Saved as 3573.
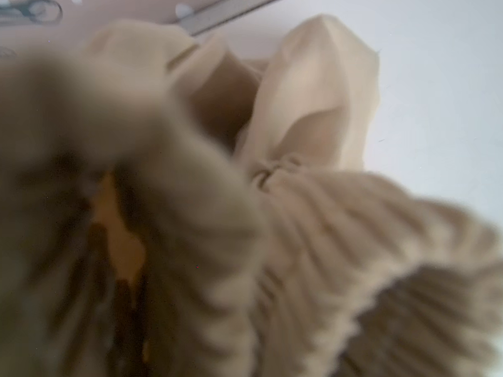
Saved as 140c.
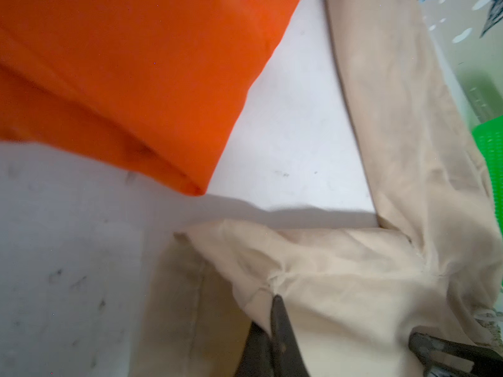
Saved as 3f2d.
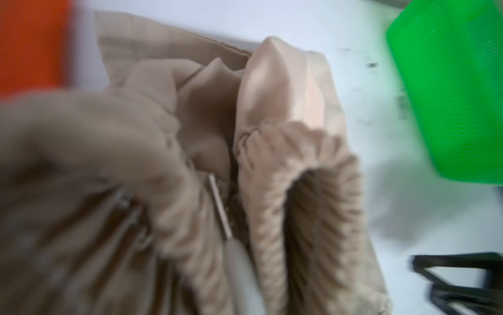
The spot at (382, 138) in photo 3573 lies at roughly 27.7 centimetres from the camera.
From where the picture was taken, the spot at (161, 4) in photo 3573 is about 30.6 centimetres away.
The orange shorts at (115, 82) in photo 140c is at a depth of 6.4 centimetres.
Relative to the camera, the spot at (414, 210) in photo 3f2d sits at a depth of 29.0 centimetres.
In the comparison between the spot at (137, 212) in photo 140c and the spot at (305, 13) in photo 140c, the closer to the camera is the spot at (137, 212) in photo 140c.
